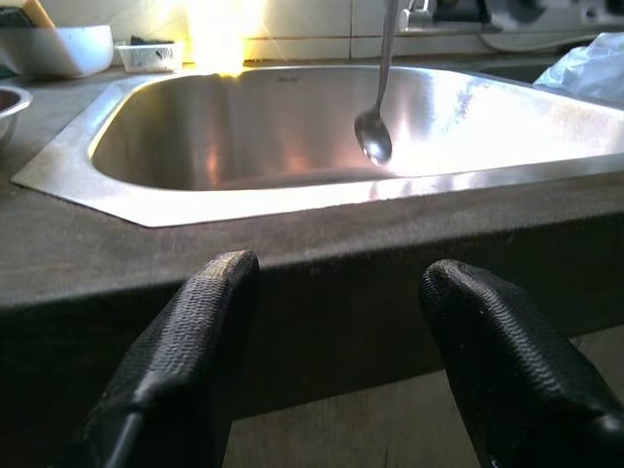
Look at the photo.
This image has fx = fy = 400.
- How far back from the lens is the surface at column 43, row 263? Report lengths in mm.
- around 130 millimetres
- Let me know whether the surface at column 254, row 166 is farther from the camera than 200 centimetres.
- nope
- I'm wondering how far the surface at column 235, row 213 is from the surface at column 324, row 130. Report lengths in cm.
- around 47.8 centimetres
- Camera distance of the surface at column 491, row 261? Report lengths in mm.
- around 152 millimetres
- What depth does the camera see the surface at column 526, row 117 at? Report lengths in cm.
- around 43.3 centimetres
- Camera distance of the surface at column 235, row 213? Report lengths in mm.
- around 161 millimetres
